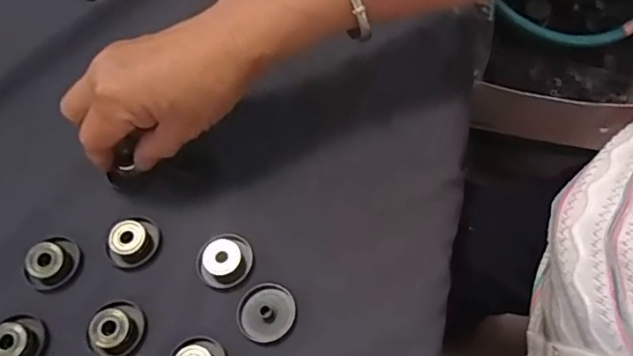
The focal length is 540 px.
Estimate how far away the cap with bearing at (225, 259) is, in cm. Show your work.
Endpoints: (197, 262), (253, 262)
Physical size ≈ 3.4 cm
Size in the image = 253 - 197 = 56 px
Depth = focal length × physical size / size in the image = 540 × 3.4 / 56 = 32.8 cm
